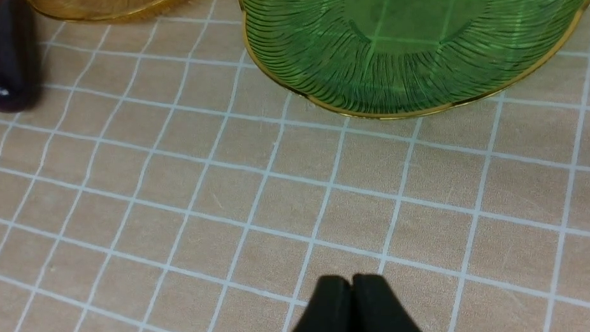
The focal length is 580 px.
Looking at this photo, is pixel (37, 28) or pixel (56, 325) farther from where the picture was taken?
Pixel (37, 28)
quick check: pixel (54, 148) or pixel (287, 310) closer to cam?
Pixel (287, 310)
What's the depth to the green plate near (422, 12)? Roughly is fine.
About 0.41 m
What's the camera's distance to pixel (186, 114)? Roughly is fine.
About 0.45 m
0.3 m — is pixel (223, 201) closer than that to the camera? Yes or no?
No
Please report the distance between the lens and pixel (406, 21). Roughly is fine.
About 0.41 m
